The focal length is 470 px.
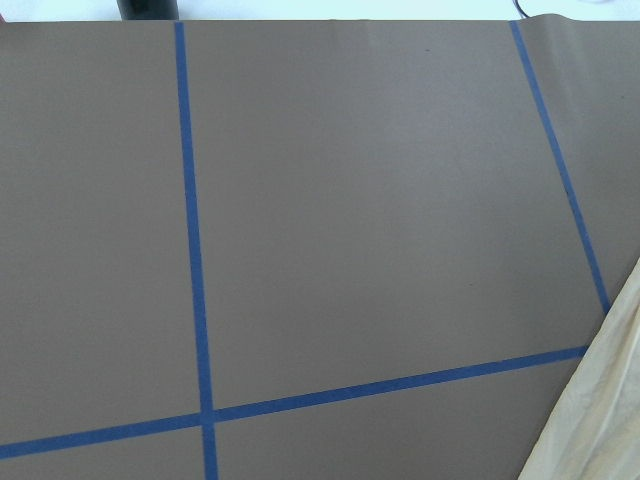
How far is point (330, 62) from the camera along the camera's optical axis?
50.9 centimetres

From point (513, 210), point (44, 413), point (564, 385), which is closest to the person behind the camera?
point (44, 413)

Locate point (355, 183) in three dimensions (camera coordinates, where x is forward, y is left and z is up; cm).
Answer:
(47.0, -3.5, 6.0)

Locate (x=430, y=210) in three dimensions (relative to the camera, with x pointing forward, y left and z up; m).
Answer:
(0.475, -0.112, 0.033)

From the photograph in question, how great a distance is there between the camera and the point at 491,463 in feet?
1.34

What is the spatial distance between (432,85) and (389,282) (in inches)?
9.35

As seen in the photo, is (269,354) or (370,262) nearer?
(269,354)

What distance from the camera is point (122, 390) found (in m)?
0.38

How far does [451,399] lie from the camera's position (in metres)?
0.42

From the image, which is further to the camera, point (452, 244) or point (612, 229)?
point (612, 229)

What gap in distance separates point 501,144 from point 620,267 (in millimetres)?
181

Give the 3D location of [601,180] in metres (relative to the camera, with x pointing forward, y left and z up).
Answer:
(0.525, -0.318, 0.070)

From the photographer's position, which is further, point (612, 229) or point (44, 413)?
point (612, 229)

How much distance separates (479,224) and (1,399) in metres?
0.45

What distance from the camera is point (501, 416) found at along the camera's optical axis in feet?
1.39

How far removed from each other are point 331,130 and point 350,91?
0.05 m

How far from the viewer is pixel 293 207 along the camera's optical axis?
450 millimetres

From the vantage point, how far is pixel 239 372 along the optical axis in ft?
1.30

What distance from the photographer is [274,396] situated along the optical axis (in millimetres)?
394

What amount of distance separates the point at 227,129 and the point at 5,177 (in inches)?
7.94

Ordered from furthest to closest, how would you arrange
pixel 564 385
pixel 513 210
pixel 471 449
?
pixel 513 210, pixel 564 385, pixel 471 449

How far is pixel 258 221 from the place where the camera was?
440 millimetres

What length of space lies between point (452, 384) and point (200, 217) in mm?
277
